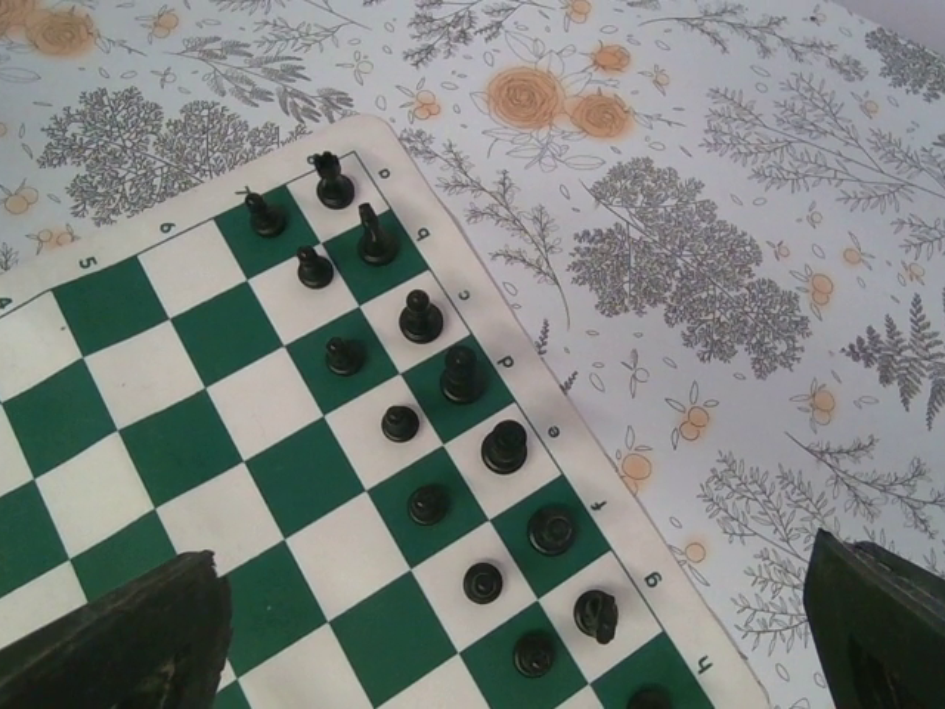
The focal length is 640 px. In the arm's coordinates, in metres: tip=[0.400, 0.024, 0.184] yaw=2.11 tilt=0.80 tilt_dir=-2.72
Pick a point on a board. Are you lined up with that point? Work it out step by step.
Board: pixel (130, 427)
Spot straight below the gripper: (486, 588)
Gap right in the image ~ -0.150 m
Gap up in the image ~ 0.062 m
Image right, in the arm's axes = (cos(yaw), sin(yaw)) = (cos(2.11), sin(2.11)) = (-0.513, 0.858)
Image up, in the arm's axes = (-sin(yaw), cos(yaw)) = (-0.858, -0.513)
Move = gap right * image right + gap up * image up = -0.150 * (-0.513, 0.858) + 0.062 * (-0.858, -0.513) = (0.024, -0.161) m
New position = tip + move = (0.400, 0.024) + (0.024, -0.161) = (0.424, -0.137) m
Distance to move = sqrt(0.024**2 + (-0.161)**2) = 0.163 m
Lined up (within 0.02 m)? 0.163 >= 0.02, so no
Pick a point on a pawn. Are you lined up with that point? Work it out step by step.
Pawn: pixel (265, 214)
Spot straight below the gripper: (486, 588)
Gap right in the image ~ -0.105 m
Gap up in the image ~ 0.160 m
Image right, in the arm's axes = (cos(yaw), sin(yaw)) = (cos(2.11), sin(2.11)) = (-0.513, 0.858)
Image up, in the arm's axes = (-sin(yaw), cos(yaw)) = (-0.858, -0.513)
Move = gap right * image right + gap up * image up = -0.105 * (-0.513, 0.858) + 0.160 * (-0.858, -0.513) = (-0.083, -0.172) m
New position = tip + move = (0.400, 0.024) + (-0.083, -0.172) = (0.317, -0.148) m
Distance to move = sqrt((-0.083)**2 + (-0.172)**2) = 0.191 m
Lined up (within 0.02 m)? 0.191 >= 0.02, so no
